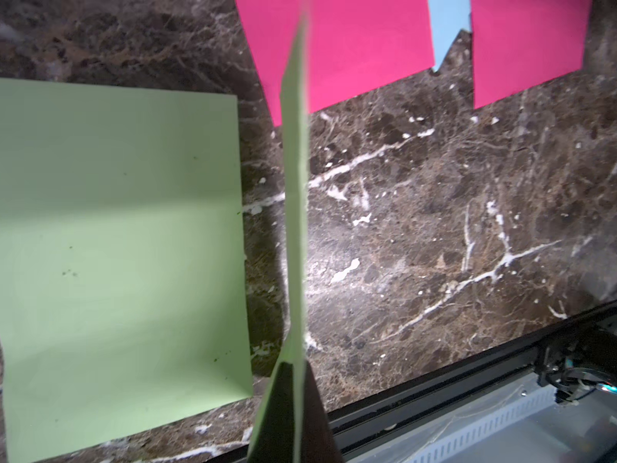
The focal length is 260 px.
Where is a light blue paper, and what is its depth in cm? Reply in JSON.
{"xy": [443, 16], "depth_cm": 21.1}
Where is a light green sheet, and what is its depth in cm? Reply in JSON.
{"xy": [99, 174], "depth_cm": 15.4}
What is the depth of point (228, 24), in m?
0.16
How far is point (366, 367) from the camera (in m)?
0.26
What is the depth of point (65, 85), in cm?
14.1
